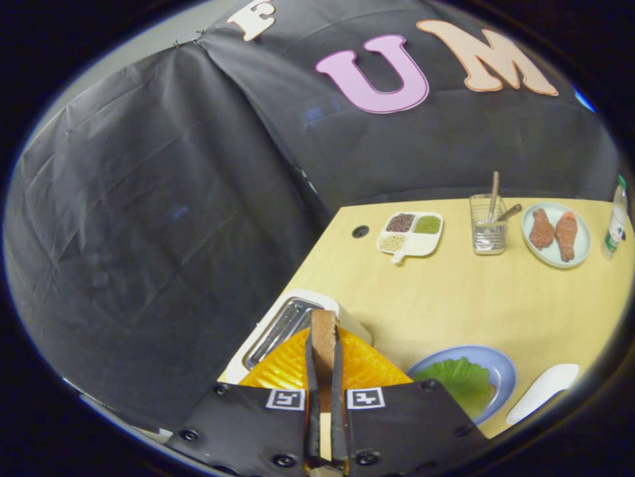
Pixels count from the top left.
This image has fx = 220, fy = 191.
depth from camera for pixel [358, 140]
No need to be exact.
Approximately 63 centimeters.
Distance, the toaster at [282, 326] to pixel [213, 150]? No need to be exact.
Looks like 66 centimeters.
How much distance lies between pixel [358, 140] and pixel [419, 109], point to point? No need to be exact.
My estimate is 24 centimeters.
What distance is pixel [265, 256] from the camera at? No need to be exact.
77 centimeters, roughly.
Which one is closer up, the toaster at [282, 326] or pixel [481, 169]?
The toaster at [282, 326] is closer.
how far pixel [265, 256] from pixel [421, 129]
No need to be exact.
Roughly 70 centimeters.
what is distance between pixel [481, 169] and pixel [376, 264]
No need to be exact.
Approximately 47 centimeters.
